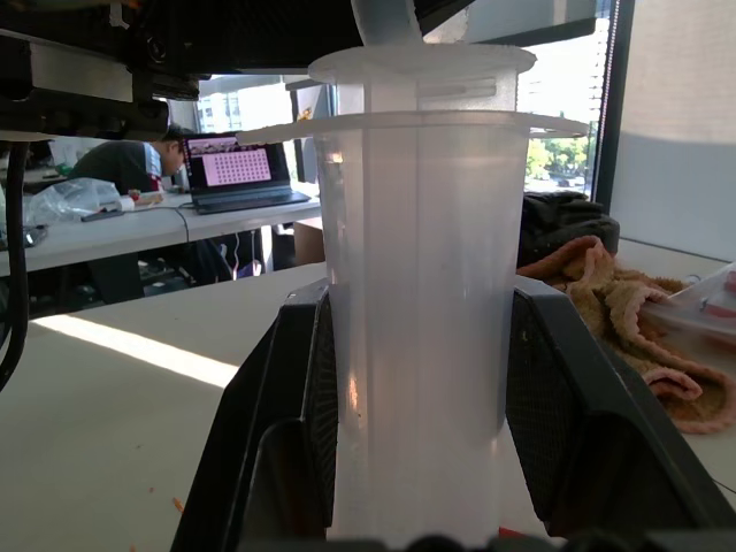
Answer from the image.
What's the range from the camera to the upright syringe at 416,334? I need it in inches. Roughly 3.2 in from the viewpoint.
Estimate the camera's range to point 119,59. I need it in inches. I'd estimate 3.9 in.
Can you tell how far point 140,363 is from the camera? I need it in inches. About 15.8 in.
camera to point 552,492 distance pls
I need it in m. 0.066 m, roughly.
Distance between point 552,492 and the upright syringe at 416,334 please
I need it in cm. approx 3.2 cm
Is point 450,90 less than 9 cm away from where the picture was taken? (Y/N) Y
